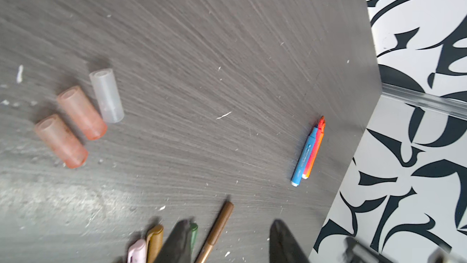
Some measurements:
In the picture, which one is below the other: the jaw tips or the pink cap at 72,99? the jaw tips
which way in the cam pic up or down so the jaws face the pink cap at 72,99 up
